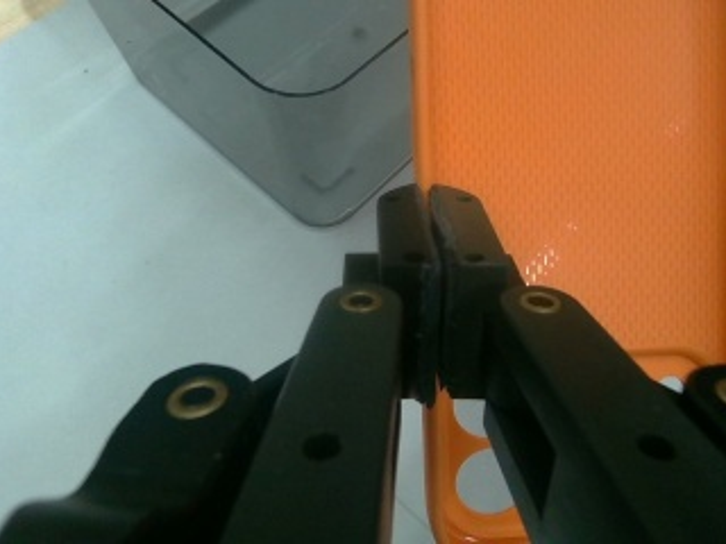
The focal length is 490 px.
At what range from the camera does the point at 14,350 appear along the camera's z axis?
0.229m

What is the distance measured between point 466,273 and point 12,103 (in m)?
0.305

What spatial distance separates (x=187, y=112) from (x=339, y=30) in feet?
0.356

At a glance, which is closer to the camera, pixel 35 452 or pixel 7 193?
pixel 35 452

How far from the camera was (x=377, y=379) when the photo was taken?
0.062 metres

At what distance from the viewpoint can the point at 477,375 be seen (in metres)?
0.087

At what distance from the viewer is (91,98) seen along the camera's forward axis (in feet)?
0.925

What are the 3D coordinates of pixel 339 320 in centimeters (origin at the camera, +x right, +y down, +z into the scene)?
(-0.3, 0.7, 7.4)

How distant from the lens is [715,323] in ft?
0.419

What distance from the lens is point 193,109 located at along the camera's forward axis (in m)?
0.239

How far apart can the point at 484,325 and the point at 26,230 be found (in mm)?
253

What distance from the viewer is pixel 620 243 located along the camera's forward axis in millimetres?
126

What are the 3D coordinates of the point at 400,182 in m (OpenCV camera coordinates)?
(0.020, -0.047, 0.260)

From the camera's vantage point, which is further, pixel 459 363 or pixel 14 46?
pixel 14 46

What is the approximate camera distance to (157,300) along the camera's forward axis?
0.236m

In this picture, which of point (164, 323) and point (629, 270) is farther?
point (164, 323)

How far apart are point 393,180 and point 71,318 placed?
168 millimetres

